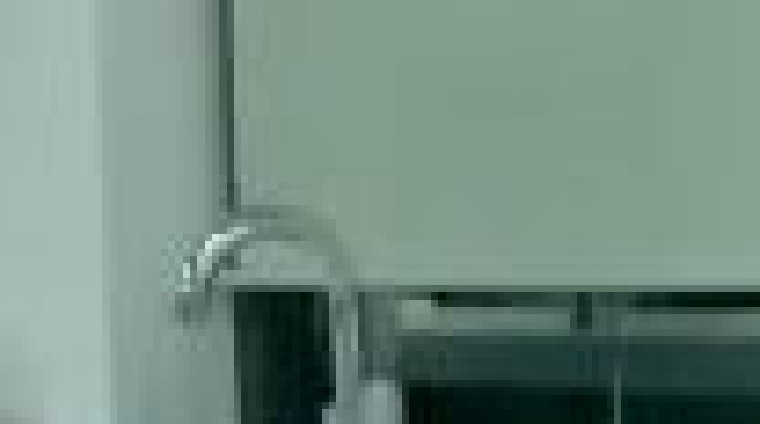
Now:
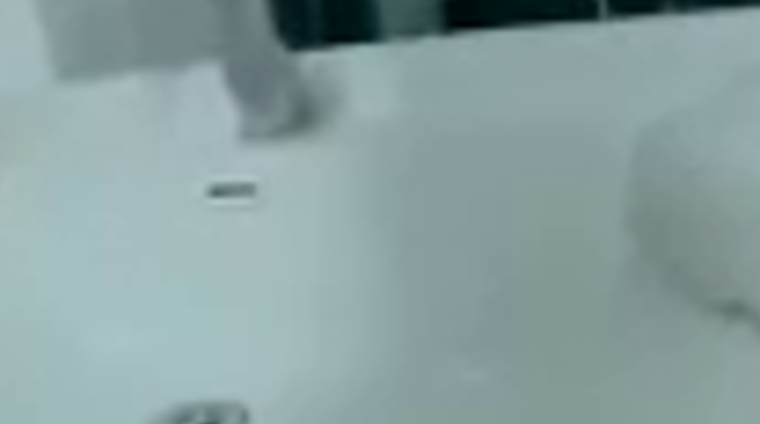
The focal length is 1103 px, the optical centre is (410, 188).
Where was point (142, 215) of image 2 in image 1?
out of view
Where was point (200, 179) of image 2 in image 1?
out of view
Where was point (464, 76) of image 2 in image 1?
out of view
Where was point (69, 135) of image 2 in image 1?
out of view
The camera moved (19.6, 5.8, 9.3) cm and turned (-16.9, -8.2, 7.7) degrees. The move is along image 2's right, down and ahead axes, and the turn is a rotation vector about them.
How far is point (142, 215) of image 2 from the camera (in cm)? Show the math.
Match in image 1: out of view, so can't triangulate
Depth: about 72.3 cm
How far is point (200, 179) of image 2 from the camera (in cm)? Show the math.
Match in image 1: out of view, so can't triangulate
Depth: about 72.7 cm
